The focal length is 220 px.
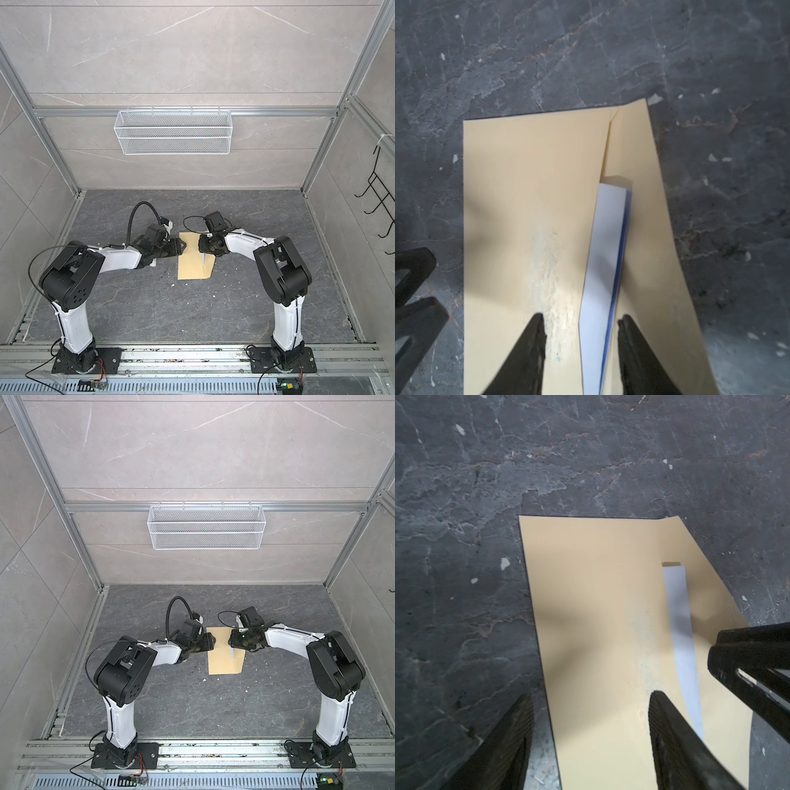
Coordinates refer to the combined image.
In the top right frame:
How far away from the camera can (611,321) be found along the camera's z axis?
11.8cm

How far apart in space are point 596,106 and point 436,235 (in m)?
0.149

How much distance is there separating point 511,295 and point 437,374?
108mm

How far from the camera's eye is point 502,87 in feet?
0.455

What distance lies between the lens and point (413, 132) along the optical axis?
16.8 centimetres

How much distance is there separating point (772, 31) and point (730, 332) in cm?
12.1

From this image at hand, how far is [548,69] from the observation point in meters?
0.128

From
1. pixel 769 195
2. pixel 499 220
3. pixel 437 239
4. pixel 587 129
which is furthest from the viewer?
pixel 437 239

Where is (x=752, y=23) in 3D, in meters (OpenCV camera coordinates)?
(0.067, -0.068, 0.096)

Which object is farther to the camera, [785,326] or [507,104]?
[507,104]

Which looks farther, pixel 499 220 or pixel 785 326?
pixel 499 220

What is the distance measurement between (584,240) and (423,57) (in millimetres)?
177

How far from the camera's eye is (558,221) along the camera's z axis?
128mm

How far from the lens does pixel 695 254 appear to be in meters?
0.107

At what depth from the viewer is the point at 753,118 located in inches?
3.84

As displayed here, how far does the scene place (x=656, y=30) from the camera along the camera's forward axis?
10.8 cm

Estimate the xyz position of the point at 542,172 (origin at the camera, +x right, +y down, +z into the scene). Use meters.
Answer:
(-0.030, -0.014, 0.131)
